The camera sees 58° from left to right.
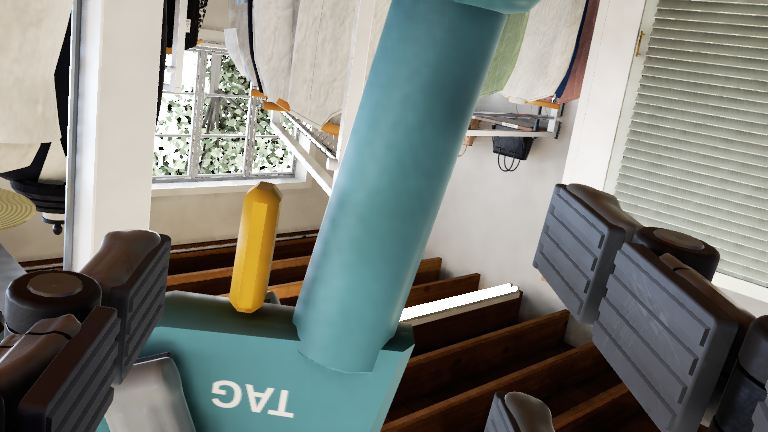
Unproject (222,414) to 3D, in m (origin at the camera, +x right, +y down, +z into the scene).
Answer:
(-0.049, 0.060, 0.208)

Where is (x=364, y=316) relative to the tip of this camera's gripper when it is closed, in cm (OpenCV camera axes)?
(0.2, 0.3, 5.2)

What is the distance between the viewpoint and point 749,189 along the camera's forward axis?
2.89m

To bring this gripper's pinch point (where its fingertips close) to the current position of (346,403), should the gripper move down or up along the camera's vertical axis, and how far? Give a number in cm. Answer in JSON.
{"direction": "down", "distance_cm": 3.1}

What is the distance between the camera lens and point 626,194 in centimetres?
328.2

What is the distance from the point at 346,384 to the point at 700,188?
315.3cm

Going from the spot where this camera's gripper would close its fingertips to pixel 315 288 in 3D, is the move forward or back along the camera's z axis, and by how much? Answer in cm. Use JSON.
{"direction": "forward", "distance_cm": 5.5}

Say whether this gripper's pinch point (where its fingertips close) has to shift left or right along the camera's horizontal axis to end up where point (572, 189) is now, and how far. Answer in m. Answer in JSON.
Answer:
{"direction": "right", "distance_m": 0.048}

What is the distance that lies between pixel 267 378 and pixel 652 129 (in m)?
3.24

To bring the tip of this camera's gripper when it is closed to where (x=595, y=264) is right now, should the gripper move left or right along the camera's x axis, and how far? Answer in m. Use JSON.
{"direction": "right", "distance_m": 0.047}

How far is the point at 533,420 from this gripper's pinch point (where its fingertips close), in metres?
0.05

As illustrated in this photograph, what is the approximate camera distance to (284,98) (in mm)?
2135

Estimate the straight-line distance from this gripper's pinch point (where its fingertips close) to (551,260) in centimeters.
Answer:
4.7

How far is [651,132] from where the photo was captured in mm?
3156

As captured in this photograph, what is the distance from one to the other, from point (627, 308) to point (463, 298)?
15.190ft

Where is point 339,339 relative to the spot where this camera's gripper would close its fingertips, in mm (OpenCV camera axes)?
(-5, 10, 54)

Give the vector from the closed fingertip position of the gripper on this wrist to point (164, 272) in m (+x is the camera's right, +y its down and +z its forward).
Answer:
(-0.039, -0.013, 0.005)

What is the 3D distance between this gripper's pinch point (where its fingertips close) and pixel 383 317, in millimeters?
56

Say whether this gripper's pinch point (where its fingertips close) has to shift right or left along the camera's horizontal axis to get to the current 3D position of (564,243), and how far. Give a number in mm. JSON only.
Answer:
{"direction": "right", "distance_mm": 45}

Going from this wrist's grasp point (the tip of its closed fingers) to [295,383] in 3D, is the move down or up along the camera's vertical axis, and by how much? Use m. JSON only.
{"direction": "down", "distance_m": 0.024}
